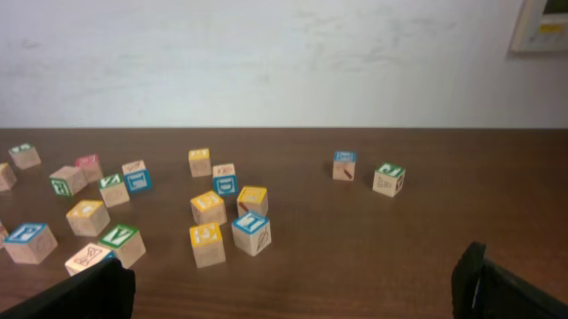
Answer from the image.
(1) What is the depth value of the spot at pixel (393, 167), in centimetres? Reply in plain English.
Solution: The scene depth at the spot at pixel (393, 167) is 41.9 centimeters.
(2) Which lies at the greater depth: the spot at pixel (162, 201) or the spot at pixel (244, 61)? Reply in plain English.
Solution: Of the spot at pixel (162, 201) and the spot at pixel (244, 61), the one with the larger depth is the spot at pixel (244, 61).
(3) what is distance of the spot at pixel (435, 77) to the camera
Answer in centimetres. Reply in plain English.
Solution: The spot at pixel (435, 77) appears at a camera distance of 56.8 centimeters.
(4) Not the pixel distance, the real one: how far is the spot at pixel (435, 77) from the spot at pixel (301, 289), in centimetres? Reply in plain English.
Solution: As the crow flies, the spot at pixel (435, 77) to the spot at pixel (301, 289) is 46.5 centimeters.
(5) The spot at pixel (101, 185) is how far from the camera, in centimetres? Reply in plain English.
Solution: Measured from the camera, the spot at pixel (101, 185) is 40.3 centimeters away.
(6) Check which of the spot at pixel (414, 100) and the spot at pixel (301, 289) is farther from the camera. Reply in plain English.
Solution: Of the pair the spot at pixel (414, 100) and the spot at pixel (301, 289), the one farther out is the spot at pixel (414, 100).
